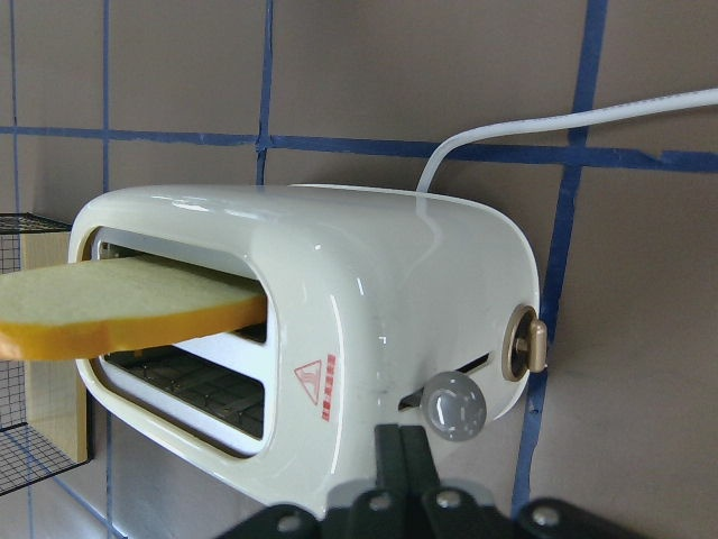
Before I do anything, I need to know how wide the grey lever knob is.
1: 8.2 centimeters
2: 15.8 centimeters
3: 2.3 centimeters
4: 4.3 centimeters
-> 3
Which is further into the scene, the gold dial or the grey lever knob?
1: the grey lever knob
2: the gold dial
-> 2
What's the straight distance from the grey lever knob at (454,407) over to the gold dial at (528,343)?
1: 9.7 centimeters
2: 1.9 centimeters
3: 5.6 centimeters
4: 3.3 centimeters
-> 1
